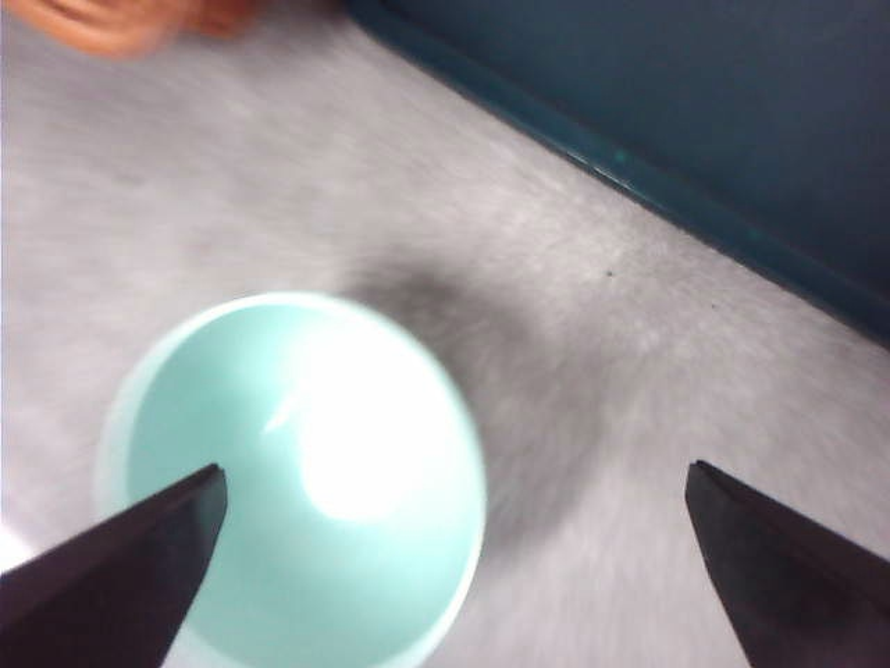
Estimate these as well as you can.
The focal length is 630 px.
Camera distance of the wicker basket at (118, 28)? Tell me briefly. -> 0.185 m, roughly.
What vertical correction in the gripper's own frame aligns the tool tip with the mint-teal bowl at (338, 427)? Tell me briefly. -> It's 0.047 m down in the gripper's frame.
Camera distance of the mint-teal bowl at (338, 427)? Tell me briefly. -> 0.236 m, roughly.
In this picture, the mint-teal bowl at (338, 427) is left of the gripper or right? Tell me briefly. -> Hmm, left.
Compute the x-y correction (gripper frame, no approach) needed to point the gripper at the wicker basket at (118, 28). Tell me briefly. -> Move 0.100 m to the left and 0.089 m up.
